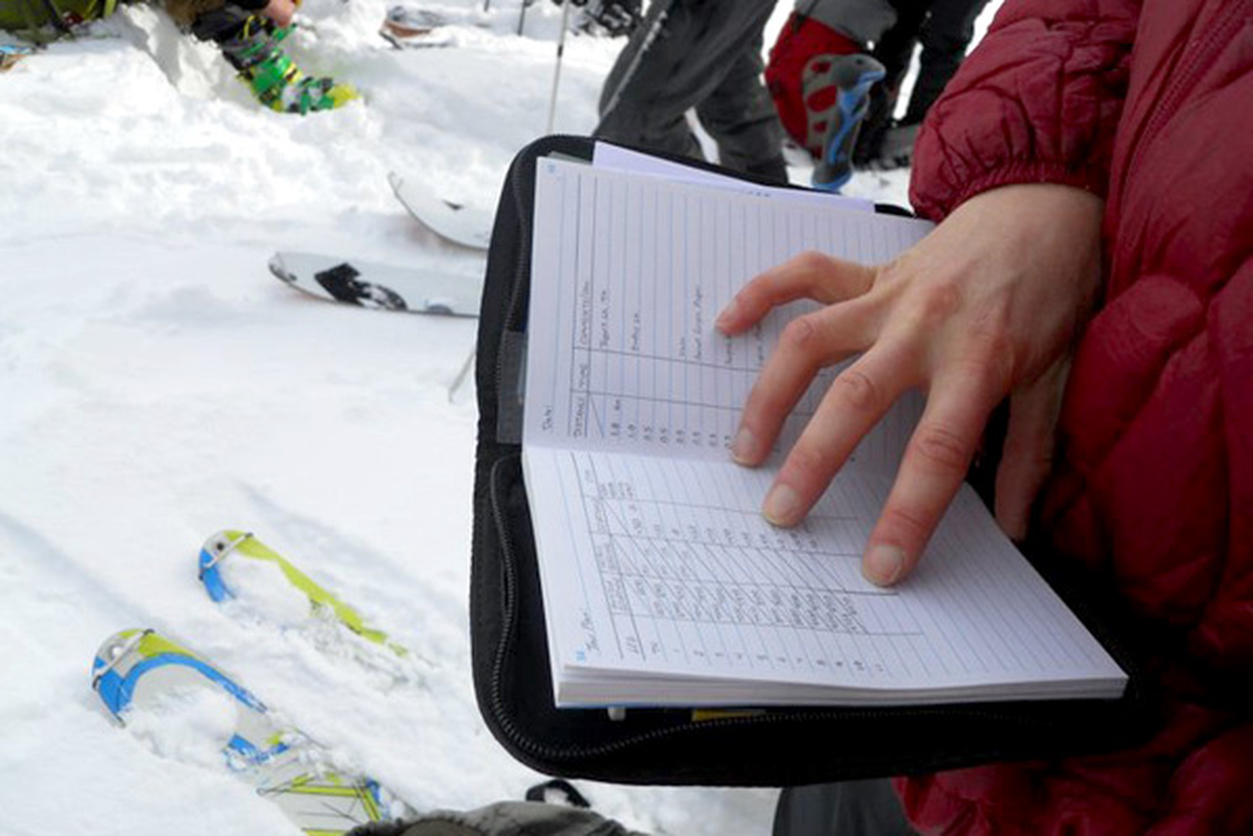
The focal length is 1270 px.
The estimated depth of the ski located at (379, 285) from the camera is 7 ft.
